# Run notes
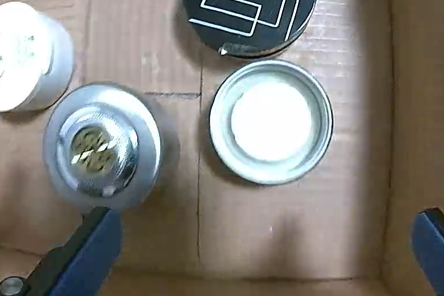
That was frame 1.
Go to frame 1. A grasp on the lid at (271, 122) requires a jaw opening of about 6.4 centimetres.
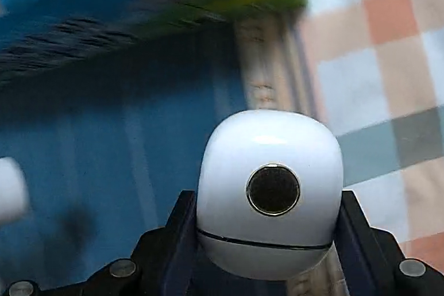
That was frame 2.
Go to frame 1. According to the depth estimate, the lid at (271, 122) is 18.2 centimetres from the camera.
